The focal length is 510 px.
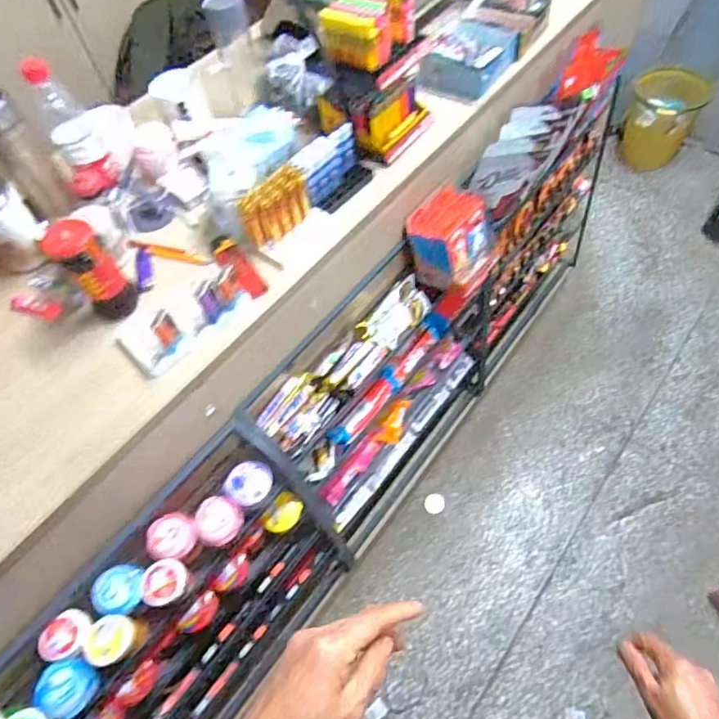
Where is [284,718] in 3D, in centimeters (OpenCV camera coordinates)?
(-4.6, 22.0, 30.9)

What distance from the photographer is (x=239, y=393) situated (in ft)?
2.504

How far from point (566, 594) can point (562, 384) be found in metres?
0.632

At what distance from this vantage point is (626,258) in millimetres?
1858

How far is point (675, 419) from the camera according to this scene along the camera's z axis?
1517mm

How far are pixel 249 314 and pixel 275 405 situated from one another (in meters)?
0.175

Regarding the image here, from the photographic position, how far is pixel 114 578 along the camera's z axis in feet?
2.295

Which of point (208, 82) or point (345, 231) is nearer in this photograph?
point (345, 231)

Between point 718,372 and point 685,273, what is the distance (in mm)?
430

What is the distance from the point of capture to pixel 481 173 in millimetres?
972

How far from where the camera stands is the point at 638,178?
84.38 inches

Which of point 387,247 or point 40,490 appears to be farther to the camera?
point 387,247

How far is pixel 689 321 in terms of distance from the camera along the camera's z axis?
5.578ft

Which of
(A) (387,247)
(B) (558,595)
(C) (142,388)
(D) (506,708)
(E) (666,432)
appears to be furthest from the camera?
(E) (666,432)

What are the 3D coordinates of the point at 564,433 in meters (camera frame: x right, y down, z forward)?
(0.623, 0.224, 1.534)

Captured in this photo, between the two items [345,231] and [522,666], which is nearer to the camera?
[345,231]

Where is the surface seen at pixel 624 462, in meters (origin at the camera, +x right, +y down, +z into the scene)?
(0.763, 0.297, 1.450)

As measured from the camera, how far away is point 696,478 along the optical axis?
1.408 m

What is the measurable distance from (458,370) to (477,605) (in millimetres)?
607

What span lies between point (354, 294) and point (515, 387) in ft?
2.973

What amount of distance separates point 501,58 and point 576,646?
130.6 cm

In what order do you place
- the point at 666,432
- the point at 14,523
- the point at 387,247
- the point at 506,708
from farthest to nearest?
the point at 666,432 > the point at 506,708 > the point at 387,247 > the point at 14,523

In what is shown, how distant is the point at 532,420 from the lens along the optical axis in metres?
1.563
